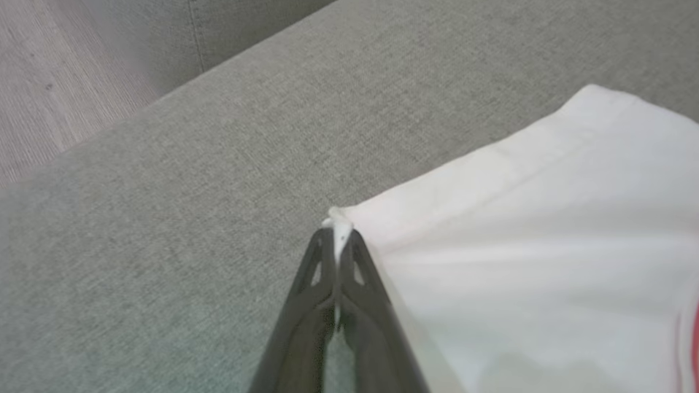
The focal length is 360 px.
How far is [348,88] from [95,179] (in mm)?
100

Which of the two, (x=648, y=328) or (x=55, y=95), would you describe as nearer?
(x=648, y=328)

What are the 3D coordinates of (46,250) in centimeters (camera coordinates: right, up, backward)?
(-10.3, -1.8, -11.3)

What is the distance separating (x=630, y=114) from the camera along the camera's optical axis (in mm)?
139

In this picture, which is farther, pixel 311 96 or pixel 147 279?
pixel 311 96

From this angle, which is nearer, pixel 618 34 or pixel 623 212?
pixel 623 212

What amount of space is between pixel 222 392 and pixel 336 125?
9.6 cm

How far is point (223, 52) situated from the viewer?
11.04 inches

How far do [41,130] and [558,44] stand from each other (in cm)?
65.9

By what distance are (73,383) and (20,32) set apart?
28.61 inches

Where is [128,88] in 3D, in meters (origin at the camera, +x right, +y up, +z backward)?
(-0.347, 0.170, -0.544)

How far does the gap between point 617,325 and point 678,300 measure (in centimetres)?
2.3

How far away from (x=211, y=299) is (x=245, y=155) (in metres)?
0.052

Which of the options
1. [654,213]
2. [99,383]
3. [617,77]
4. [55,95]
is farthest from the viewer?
[55,95]

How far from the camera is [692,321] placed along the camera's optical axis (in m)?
0.108

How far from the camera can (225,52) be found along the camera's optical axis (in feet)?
0.922

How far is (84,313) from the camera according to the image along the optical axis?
0.345 feet

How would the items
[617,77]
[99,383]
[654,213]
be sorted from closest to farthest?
[99,383]
[654,213]
[617,77]

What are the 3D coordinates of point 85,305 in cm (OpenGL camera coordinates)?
(-8.4, -3.4, -10.6)

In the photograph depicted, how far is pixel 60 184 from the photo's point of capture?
0.124 m

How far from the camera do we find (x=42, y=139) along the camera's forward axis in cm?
50.6

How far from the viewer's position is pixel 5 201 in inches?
4.79

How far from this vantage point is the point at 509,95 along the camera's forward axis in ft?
0.461
